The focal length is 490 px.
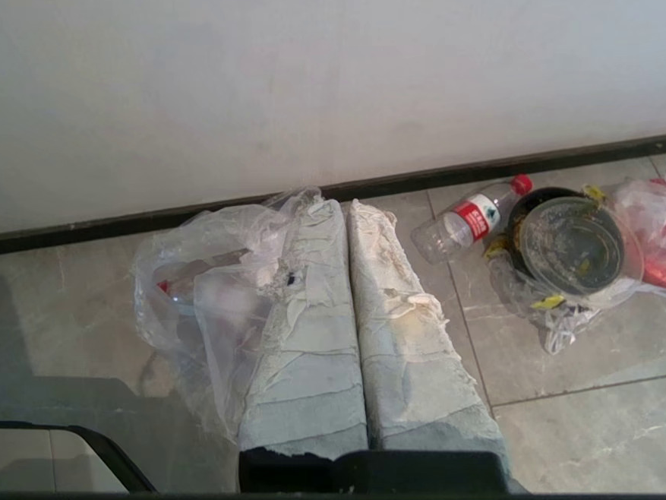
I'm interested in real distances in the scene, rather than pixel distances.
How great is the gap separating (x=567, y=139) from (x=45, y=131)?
765 millimetres

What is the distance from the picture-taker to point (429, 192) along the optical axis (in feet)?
2.74

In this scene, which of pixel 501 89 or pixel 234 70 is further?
pixel 501 89

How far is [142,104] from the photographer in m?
0.55

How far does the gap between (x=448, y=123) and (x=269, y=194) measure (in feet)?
0.98

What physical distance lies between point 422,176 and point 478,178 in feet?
0.32

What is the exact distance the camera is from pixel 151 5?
443 mm

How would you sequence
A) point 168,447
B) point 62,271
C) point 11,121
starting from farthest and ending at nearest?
point 62,271 > point 168,447 > point 11,121

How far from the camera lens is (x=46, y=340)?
27.83 inches

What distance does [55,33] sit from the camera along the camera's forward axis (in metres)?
0.45

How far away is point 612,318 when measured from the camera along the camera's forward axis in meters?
0.76

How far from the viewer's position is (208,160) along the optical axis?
0.68m

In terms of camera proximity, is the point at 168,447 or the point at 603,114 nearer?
the point at 168,447

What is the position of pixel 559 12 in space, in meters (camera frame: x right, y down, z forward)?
(0.252, -0.266, 0.561)

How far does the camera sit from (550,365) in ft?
2.38

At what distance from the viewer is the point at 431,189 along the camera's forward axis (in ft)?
2.75

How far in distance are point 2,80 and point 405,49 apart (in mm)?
433

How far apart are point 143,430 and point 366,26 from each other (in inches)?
23.16

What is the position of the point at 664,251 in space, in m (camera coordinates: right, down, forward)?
(0.473, 0.003, 0.729)

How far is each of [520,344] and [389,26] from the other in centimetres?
47.9

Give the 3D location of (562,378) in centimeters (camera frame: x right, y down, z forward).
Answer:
(32.4, 18.2, 71.8)

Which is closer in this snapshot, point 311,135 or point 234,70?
point 234,70

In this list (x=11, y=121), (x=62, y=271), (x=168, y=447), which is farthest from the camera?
(x=62, y=271)
